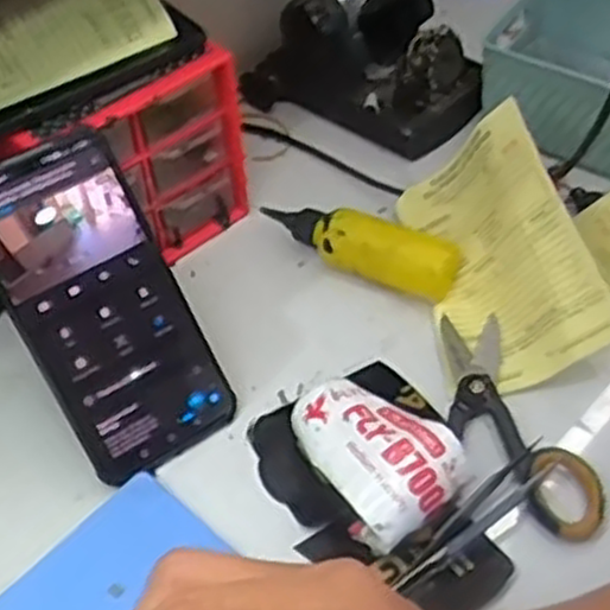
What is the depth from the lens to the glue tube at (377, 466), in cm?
43.3
